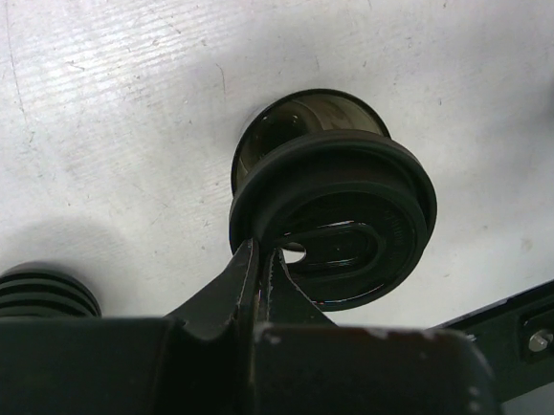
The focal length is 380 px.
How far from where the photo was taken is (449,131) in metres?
0.308

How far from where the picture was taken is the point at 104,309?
0.998ft

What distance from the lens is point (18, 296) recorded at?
9.28 inches

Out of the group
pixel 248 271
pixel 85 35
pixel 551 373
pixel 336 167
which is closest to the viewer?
pixel 248 271

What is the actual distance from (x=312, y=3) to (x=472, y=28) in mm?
125

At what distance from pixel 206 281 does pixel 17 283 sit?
5.21 inches

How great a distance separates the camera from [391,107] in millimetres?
291

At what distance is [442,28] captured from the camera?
0.277 m

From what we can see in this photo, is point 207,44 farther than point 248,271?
Yes

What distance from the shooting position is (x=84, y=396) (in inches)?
1.15

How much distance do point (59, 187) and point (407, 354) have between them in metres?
0.287

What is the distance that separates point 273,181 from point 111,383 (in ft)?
0.377

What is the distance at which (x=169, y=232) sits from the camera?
0.959 feet

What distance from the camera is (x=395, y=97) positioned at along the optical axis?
289mm

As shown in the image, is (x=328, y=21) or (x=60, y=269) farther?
(x=60, y=269)

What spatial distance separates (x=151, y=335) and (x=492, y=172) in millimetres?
361

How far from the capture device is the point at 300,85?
27.2 cm

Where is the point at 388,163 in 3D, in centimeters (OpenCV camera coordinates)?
(4.2, -1.6, 14.3)

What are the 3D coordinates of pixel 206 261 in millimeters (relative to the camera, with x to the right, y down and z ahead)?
(-58, 44, 307)

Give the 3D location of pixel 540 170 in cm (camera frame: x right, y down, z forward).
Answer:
(23.9, -3.3, 33.9)

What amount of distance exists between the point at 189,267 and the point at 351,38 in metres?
0.213

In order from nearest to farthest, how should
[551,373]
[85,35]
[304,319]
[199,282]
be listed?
[304,319] → [85,35] → [199,282] → [551,373]

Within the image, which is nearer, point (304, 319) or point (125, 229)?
point (304, 319)
